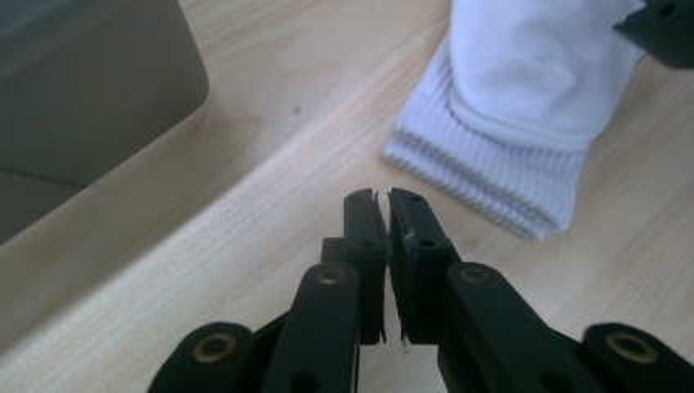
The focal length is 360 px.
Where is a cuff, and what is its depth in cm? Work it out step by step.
Position in the image: (491, 179)
Endpoints: (411, 98), (575, 199)
Apparent size = √((575 - 411)² + (199 - 98)²) = 193 px
Physical size ≈ 7.5 cm
Distance from the camera = focal length × physical size / apparent size = 360 × 7.5 / 193 = 14.0 cm
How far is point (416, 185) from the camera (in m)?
0.14
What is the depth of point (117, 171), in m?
0.12
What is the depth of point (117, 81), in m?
0.09
